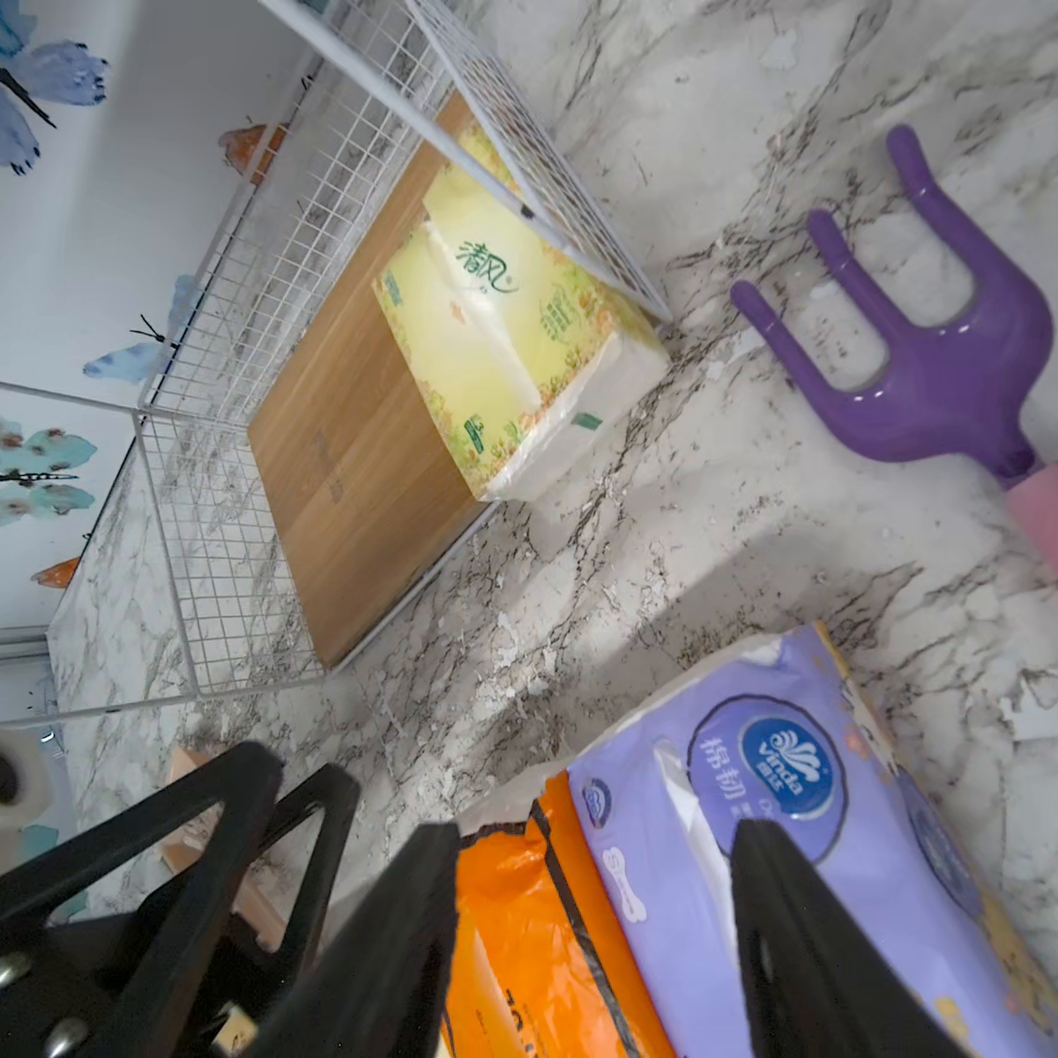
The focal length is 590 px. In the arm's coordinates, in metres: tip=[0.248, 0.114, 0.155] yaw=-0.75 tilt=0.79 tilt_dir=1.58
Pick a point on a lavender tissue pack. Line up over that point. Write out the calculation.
Lavender tissue pack: at (760, 740)
Where the gripper would land: (763, 738)
Offset right in the picture ≈ -0.001 m
Offset up in the picture ≈ 0.000 m
Picture right, in the arm's axes = (cos(yaw), sin(yaw)) = (cos(-0.75), sin(-0.75)) = (0.732, -0.682)
Picture up, in the arm's axes = (-sin(yaw), cos(yaw)) = (0.682, 0.732)
Move = offset right × picture right + offset up × picture up = -0.001 × (0.732, -0.682) + 0.000 × (0.682, 0.732) = (-0.001, 0.001) m
Target = tip + move = (0.248, 0.114) + (-0.001, 0.001) = (0.247, 0.115) m
Length of the move = √((-0.001)² + 0.001²) = 0.001 m
Already lined up (within 0.02 m)? 0.001 < 0.02, so yes
